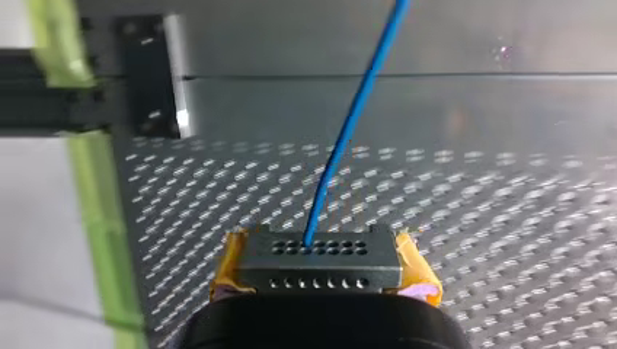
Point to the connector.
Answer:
(320, 252)

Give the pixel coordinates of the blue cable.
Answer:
(349, 124)

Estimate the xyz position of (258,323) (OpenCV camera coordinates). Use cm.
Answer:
(-0.9, 2.4, 7.8)

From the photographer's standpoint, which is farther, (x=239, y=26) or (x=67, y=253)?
(x=67, y=253)

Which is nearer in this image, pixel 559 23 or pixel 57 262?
pixel 559 23

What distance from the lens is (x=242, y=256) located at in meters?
0.116

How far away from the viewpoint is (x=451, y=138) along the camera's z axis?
1.000 feet

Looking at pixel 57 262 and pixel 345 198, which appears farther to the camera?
pixel 57 262

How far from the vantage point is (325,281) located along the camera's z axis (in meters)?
0.111

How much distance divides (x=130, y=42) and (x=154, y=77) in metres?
0.034

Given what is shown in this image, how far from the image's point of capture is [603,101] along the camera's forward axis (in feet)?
0.885

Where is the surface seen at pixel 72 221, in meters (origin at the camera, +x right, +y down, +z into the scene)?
(-0.242, 0.036, 0.447)

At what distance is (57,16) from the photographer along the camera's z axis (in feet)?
1.233

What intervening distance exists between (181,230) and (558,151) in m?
0.311

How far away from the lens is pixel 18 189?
460 mm

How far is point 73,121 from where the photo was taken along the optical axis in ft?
1.334

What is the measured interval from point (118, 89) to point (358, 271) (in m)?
0.341

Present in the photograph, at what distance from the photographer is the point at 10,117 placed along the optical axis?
432 millimetres

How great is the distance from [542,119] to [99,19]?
1.143 ft
